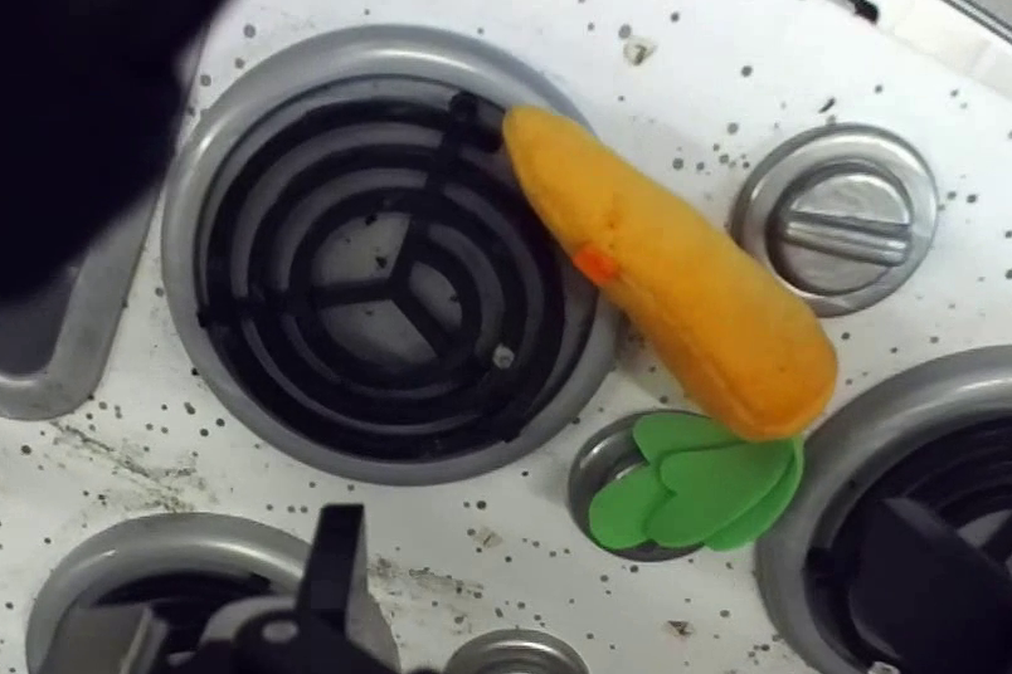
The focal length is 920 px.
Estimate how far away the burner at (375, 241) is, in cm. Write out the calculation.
Real size ≈ 12.5 cm
Edges: (325, 36), (435, 482)
Size in the image = √((435 - 325)² + (482 - 36)²) = 459 px
Depth = focal length × real size / size in the image = 920 × 12.5 / 459 = 25.1 cm
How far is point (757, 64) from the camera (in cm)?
22.7
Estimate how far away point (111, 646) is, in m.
0.105
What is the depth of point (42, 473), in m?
0.302
